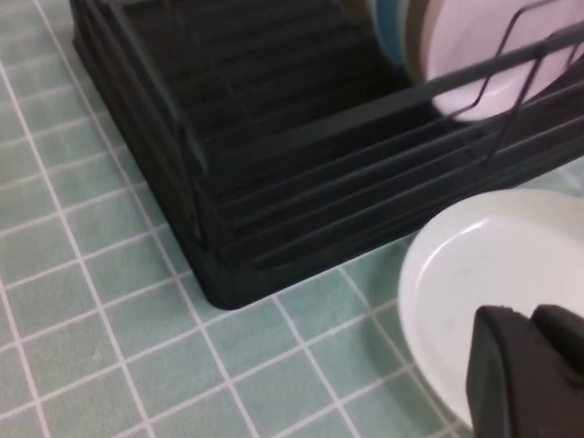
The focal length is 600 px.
[INFO] the spot at 312,176 vs the spot at 491,398 depth delta (cm): 34.0
[INFO] the spot at 136,237 observed depth (cm): 40.6
[INFO] measured distance the spot at 477,196 to the spot at 101,312 (cm): 24.9
[INFO] the spot at 277,303 camera range (cm): 36.6
